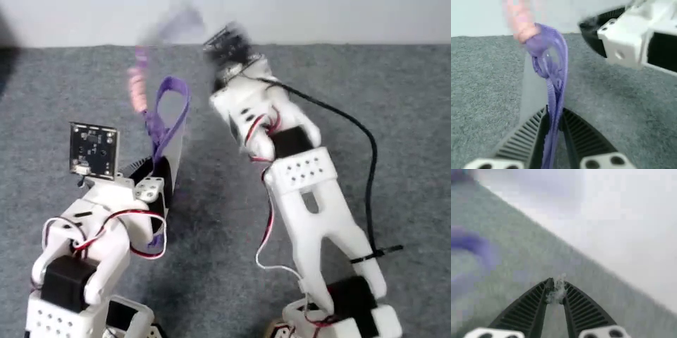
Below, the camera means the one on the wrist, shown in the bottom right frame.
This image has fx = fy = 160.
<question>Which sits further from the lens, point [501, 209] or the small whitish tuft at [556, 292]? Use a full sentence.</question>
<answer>Ranking the small whitish tuft at [556, 292] and point [501, 209] by depth, the farther comes out as point [501, 209].</answer>
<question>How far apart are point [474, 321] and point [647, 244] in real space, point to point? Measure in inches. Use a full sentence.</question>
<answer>The segment joining point [474, 321] and point [647, 244] has a length of 14.0 inches.</answer>
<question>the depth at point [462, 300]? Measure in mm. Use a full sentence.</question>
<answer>In this image, the depth of point [462, 300] is roughly 272 millimetres.</answer>
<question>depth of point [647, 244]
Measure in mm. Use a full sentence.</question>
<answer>Looking through the camera, point [647, 244] is about 339 millimetres away.</answer>
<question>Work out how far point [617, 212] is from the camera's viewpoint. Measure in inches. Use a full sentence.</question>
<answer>Measured from the camera, point [617, 212] is 13.1 inches away.</answer>
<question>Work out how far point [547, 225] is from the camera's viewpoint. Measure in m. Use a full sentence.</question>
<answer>Point [547, 225] lies at roughly 0.435 metres from the camera.</answer>
